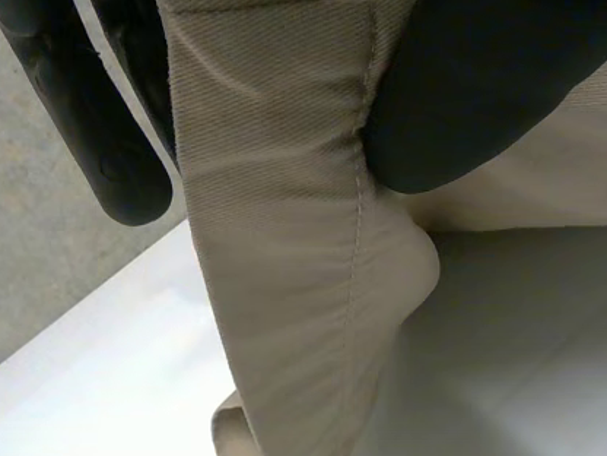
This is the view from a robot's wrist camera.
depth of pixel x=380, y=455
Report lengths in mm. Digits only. 264
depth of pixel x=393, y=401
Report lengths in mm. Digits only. 285
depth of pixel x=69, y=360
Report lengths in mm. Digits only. 577
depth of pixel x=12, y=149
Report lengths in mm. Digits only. 653
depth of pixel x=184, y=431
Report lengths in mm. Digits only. 366
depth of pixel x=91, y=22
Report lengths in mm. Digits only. 646
